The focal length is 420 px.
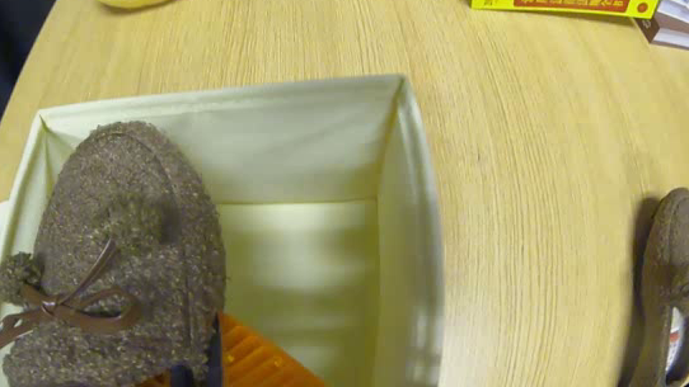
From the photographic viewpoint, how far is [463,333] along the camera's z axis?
0.302 m

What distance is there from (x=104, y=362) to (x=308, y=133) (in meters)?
0.154

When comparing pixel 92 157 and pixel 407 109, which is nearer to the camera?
pixel 92 157

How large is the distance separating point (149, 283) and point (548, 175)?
1.127 feet

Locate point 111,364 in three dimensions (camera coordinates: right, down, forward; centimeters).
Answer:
(-5.7, 5.6, 9.1)

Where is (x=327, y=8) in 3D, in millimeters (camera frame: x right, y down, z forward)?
(-6, -225, 410)

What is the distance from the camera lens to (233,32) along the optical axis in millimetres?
400

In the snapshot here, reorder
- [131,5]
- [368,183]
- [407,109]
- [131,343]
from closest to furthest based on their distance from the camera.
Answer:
[131,343] → [407,109] → [368,183] → [131,5]

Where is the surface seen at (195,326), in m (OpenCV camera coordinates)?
(-0.041, 0.046, 0.112)

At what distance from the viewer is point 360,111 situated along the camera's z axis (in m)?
0.195

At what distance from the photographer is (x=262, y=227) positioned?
300 mm

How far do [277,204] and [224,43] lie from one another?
222 millimetres

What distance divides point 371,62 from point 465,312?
0.267 m

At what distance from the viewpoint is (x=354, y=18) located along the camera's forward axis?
0.405 metres

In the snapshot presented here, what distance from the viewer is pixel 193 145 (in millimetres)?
210

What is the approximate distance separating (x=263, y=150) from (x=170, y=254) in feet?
0.370

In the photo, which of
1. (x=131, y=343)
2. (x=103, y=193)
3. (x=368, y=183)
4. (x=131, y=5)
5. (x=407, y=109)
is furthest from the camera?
(x=131, y=5)

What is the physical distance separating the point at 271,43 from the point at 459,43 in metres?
0.196

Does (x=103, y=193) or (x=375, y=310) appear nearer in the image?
(x=103, y=193)

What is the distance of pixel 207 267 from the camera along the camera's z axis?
0.129 meters

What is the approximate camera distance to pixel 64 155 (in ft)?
0.617

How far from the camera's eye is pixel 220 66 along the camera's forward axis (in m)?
0.386

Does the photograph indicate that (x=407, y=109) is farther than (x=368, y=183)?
No
